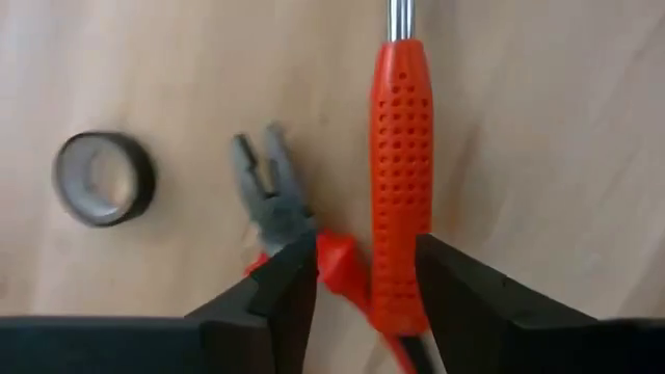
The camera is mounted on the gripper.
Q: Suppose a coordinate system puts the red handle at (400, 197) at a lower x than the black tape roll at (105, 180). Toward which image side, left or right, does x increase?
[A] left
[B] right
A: A
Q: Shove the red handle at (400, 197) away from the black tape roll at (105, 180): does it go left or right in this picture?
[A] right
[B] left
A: A
